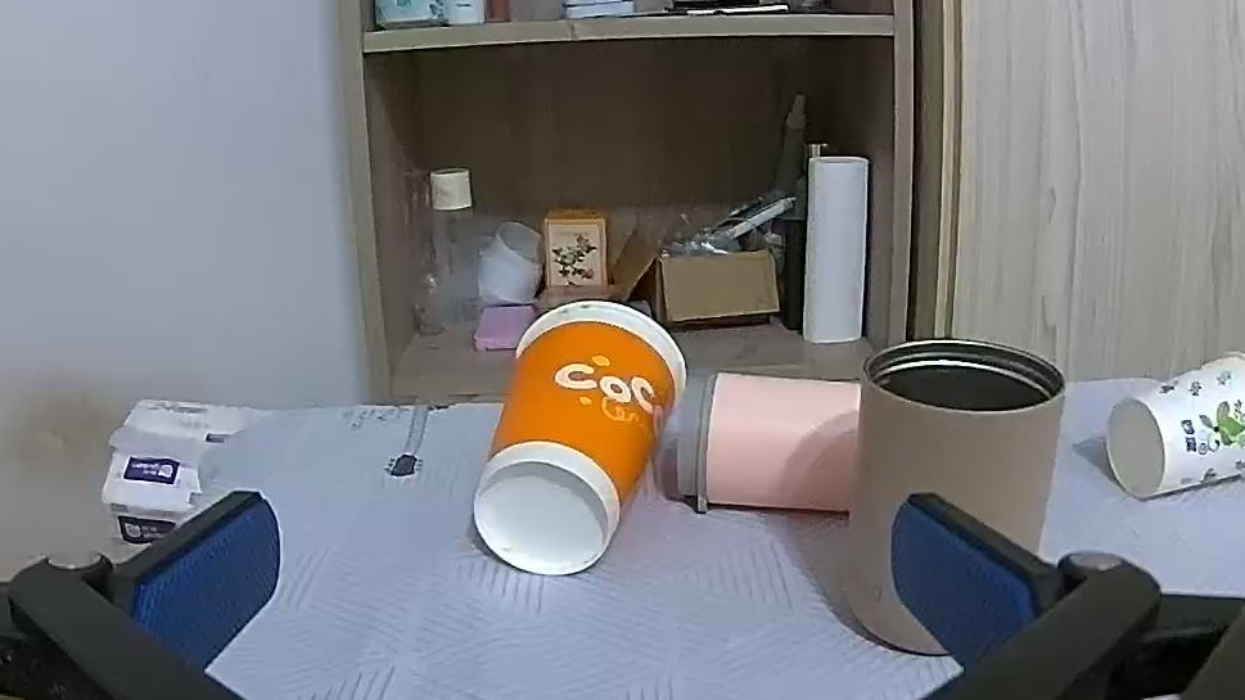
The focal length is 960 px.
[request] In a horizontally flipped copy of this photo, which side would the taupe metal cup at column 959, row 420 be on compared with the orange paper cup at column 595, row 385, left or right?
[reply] left
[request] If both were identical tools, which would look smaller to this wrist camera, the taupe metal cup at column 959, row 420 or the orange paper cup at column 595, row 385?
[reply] the orange paper cup
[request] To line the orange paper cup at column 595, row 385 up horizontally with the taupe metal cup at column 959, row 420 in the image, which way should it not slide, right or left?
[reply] left
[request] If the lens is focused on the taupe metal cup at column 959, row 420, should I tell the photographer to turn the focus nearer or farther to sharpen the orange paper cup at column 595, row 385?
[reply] farther
